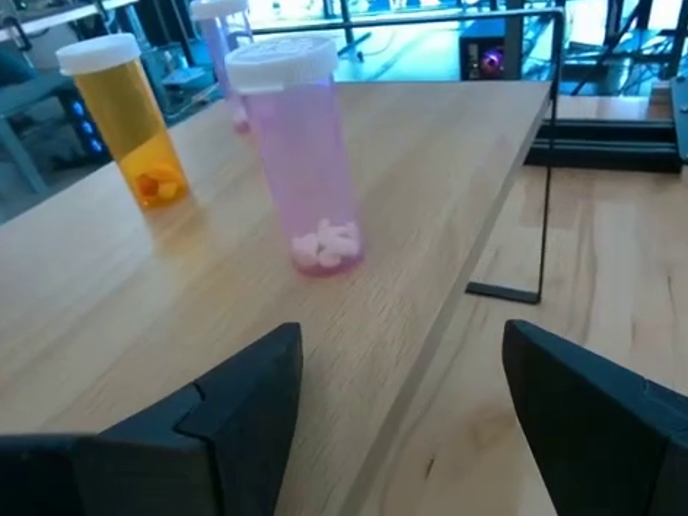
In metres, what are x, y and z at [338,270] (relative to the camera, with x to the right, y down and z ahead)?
(-0.001, 0.004, 0.142)

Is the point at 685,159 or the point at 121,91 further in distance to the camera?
the point at 685,159

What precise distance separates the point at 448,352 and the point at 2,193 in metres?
3.13

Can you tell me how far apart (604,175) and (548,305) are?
6.42 inches

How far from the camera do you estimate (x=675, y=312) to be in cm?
26.5

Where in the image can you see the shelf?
(105, 315)

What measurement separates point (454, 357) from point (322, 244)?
0.16m

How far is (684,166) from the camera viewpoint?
14.51 inches

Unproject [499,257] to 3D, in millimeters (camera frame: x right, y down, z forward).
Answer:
(110, -1, 330)

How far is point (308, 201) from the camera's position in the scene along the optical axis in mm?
132

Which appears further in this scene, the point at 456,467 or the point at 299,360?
the point at 456,467

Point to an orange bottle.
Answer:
(126, 118)

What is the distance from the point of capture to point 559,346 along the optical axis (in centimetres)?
8.8

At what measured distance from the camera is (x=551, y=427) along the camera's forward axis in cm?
8.3

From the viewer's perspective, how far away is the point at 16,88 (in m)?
2.72

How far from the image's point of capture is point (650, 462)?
0.191 feet

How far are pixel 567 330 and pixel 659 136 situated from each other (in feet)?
0.83

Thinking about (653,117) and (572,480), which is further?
(653,117)

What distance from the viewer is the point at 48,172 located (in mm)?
2762
